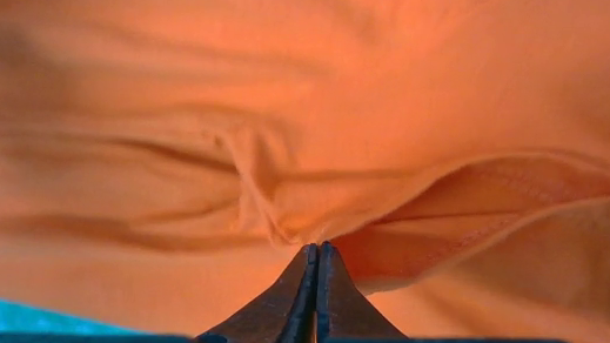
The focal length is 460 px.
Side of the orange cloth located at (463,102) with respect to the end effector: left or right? right
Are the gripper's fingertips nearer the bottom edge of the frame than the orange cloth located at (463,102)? yes
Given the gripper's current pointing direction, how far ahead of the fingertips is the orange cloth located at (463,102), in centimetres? 4.7
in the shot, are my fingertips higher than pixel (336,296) yes
